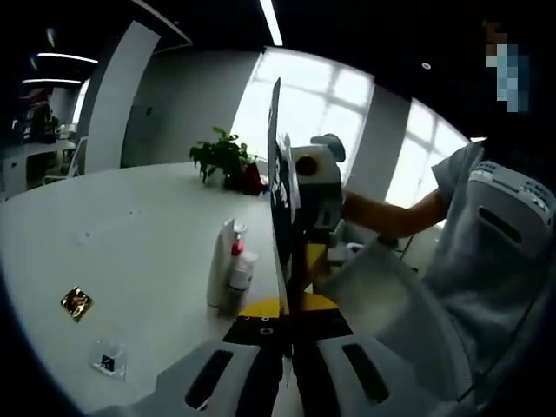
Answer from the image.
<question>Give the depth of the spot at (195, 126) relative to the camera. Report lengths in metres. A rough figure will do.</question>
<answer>2.4 m</answer>
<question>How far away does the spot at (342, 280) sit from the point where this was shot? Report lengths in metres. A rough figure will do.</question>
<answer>0.4 m</answer>
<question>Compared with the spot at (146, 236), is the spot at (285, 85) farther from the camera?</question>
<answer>yes</answer>
